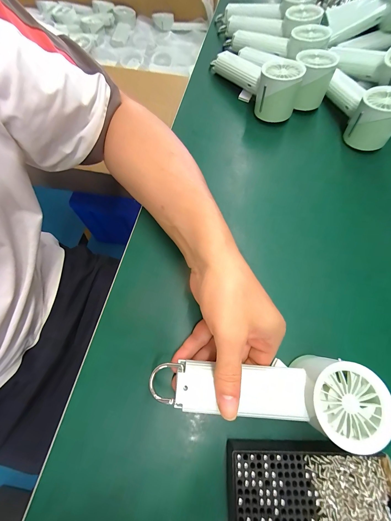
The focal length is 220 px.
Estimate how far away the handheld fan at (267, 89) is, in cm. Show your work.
Edge pixels: (210, 64), (303, 77)
Real span ≈ 15.5 cm
Apparent span = √((303 - 210)² + (77 - 64)²) = 94 px
Distance from the camera = focal length × real span / apparent span = 220 × 15.5 / 94 = 36.3 cm
